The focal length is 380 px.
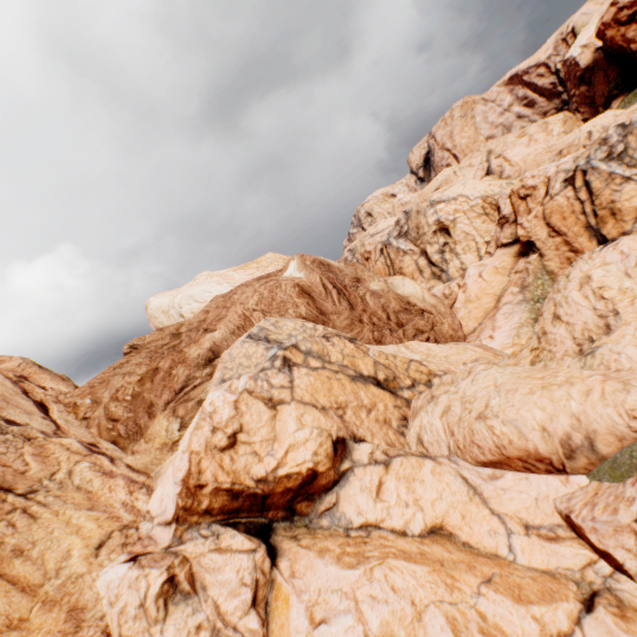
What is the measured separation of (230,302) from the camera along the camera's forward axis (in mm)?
20675

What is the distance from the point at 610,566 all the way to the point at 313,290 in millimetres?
15712

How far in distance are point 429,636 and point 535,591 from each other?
2219 millimetres

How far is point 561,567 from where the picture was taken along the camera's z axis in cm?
778

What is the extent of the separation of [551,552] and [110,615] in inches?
391

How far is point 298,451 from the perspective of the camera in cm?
1075

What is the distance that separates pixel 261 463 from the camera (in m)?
10.7

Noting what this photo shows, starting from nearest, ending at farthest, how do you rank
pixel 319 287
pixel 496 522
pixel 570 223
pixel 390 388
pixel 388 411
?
pixel 496 522 → pixel 388 411 → pixel 390 388 → pixel 319 287 → pixel 570 223

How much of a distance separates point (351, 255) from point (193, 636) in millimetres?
59388

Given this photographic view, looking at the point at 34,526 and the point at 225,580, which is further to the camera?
the point at 34,526

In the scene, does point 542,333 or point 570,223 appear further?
point 570,223

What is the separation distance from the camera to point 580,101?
2345 inches

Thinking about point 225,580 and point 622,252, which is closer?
point 225,580

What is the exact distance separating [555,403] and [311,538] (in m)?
7.00

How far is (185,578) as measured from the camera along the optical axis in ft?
30.3

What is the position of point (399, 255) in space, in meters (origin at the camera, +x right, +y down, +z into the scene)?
(10.53, -8.27, 47.94)

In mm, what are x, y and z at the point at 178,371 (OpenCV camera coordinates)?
(-6431, 2370, 18019)

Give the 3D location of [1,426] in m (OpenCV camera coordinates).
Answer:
(-11.02, 3.73, 14.06)

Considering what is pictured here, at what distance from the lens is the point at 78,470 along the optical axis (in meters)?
13.1

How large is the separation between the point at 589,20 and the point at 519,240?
63900 mm

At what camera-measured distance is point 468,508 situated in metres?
9.38

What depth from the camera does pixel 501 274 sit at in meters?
30.4

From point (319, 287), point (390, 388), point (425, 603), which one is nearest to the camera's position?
point (425, 603)
